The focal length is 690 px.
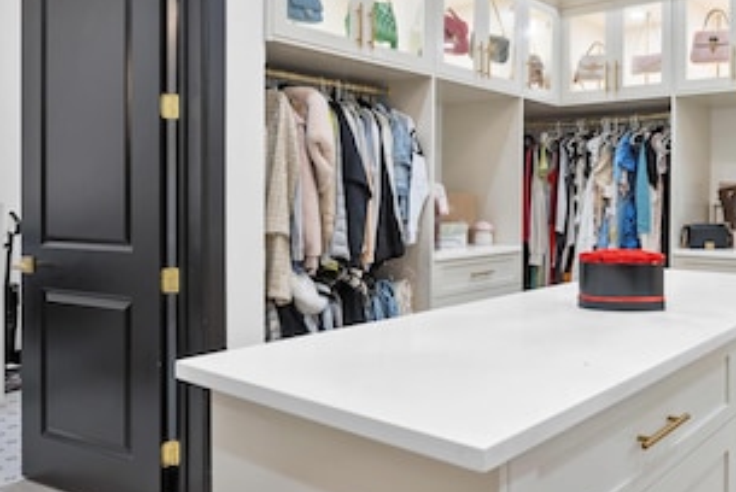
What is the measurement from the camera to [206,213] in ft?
8.25

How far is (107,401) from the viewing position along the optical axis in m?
2.85

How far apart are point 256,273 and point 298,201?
1.14 feet

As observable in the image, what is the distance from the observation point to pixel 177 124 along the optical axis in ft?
8.36

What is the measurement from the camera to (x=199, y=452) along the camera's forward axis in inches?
104

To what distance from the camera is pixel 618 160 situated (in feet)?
12.5

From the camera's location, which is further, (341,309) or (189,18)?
(341,309)

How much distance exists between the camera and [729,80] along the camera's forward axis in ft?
10.8

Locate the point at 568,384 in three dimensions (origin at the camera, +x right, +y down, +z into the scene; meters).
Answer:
(0.31, 0.21, 1.05)

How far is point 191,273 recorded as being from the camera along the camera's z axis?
101 inches

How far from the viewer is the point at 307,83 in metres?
3.25

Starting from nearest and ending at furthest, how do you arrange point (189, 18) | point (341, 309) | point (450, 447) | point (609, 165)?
point (450, 447) → point (189, 18) → point (341, 309) → point (609, 165)

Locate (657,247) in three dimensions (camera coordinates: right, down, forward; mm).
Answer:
(1668, 14, 3747)

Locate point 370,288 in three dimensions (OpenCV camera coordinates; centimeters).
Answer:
(4, 19, 331)

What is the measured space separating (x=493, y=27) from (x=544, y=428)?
3086 millimetres

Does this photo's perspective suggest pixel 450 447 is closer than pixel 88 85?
Yes

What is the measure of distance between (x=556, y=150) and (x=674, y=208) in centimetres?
88

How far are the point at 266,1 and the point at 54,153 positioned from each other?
1.03 m

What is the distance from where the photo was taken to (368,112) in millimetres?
3184

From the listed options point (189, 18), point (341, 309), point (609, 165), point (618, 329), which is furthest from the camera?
point (609, 165)

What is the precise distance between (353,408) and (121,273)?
1907mm

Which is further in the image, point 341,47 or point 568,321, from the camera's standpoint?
point 341,47

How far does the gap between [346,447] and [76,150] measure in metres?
2.19
